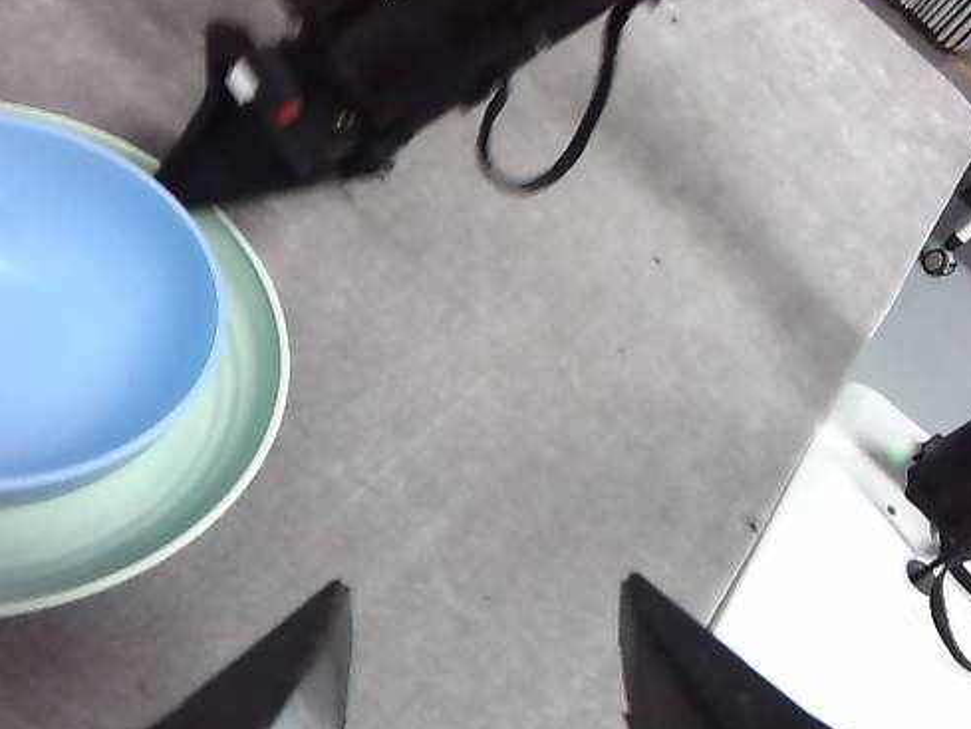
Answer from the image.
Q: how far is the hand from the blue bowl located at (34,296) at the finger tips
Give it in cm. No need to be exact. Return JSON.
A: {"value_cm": 25}
